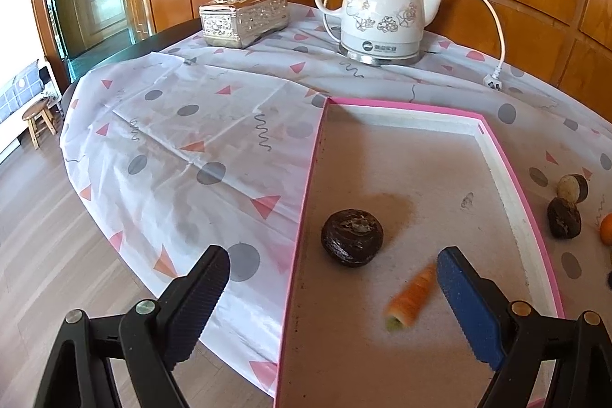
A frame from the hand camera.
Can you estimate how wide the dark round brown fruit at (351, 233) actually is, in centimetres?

roughly 4.0 centimetres

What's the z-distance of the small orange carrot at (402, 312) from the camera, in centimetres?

That's 16.3 centimetres.

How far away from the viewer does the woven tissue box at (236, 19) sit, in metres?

Depth: 0.454 metres.

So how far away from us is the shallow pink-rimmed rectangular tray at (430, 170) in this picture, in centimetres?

Maybe 26.4 centimetres.

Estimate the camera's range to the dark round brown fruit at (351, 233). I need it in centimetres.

Approximately 18.5 centimetres.

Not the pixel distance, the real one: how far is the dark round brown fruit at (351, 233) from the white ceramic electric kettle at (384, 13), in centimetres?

Roughly 35.6 centimetres.

